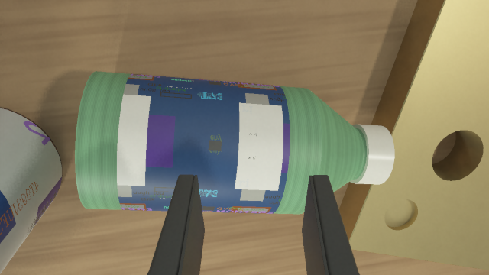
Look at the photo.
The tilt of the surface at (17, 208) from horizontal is 90 deg.
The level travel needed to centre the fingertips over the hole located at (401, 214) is 11.7 centimeters.
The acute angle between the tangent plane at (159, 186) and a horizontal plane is 13 deg.
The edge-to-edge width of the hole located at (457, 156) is 3.0 centimeters.
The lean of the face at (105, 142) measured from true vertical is 69 deg.
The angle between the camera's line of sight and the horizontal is 69 deg.
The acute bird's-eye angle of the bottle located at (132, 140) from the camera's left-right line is 6 deg.
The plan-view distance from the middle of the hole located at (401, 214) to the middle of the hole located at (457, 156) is 4.5 centimeters.
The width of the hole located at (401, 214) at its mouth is 2.0 centimeters.
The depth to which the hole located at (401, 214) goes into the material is 0.3 centimeters.
